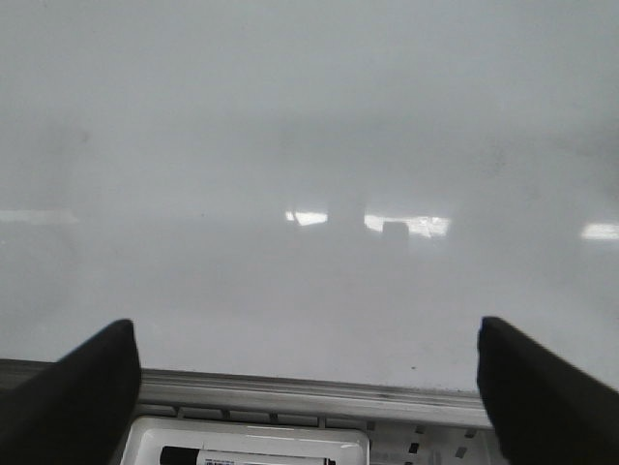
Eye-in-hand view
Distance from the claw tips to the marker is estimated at 14 in.
